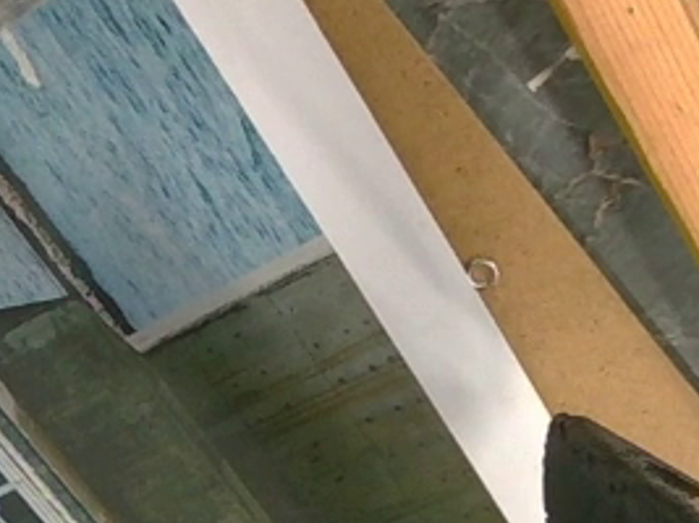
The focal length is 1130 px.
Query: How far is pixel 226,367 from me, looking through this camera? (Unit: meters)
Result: About 0.165 m from the camera.
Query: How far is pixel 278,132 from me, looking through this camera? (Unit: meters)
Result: About 0.149 m from the camera.
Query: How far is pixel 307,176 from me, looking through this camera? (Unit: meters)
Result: About 0.152 m from the camera.
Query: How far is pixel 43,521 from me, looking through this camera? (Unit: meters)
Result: About 0.177 m from the camera.
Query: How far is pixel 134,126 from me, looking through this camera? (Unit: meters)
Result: About 0.148 m from the camera.
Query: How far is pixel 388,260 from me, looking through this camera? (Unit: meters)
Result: About 0.157 m from the camera.
